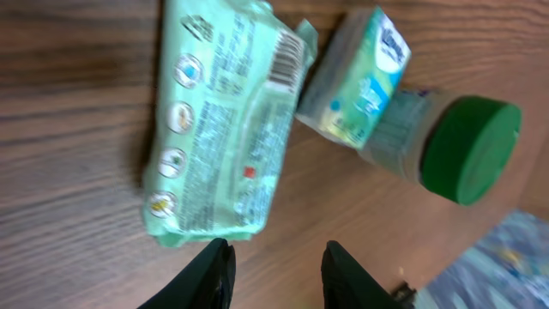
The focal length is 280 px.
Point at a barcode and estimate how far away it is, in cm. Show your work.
Pixel: (285, 73)
Opposite edges: (281, 90), (295, 36)
Span in the image = sqrt((295 - 281)^2 + (90 - 36)^2) = 56 px
Actual span ≈ 2.7 cm
Distance = focal length * actual span / span in the image = 280 * 2.7 / 56 = 13.5 cm
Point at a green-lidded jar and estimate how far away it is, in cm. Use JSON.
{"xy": [443, 140], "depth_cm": 15.7}
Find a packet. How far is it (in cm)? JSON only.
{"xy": [355, 81], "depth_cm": 15.9}
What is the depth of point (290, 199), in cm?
20.8
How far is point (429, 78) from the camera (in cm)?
24.9
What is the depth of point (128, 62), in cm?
12.0
